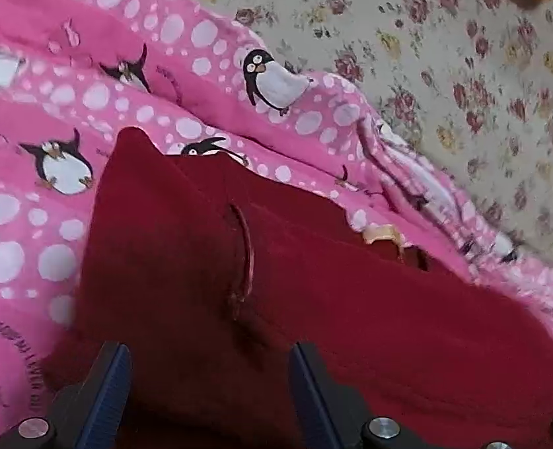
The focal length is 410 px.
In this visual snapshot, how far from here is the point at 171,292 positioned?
0.157 m

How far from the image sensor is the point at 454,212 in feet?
1.204

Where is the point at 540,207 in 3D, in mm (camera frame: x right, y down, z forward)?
(332, -26, 429)

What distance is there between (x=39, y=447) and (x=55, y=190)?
16.5 centimetres

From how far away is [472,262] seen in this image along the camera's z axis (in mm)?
401

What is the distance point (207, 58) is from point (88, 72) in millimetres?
94

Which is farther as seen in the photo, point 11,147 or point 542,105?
point 542,105

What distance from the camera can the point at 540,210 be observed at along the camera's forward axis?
0.428m

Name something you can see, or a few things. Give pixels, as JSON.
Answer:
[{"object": "dark red garment", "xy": [277, 318]}]

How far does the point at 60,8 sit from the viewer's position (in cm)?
25.4

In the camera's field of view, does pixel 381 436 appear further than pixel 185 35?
No

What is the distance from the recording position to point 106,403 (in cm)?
8.0

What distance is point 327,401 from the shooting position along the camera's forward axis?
0.089 meters

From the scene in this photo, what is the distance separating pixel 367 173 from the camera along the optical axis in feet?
1.156

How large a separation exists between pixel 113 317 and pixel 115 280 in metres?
0.018

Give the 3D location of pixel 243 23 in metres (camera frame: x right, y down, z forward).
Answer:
(-0.022, -0.165, 0.305)

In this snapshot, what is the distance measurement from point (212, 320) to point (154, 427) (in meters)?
0.049
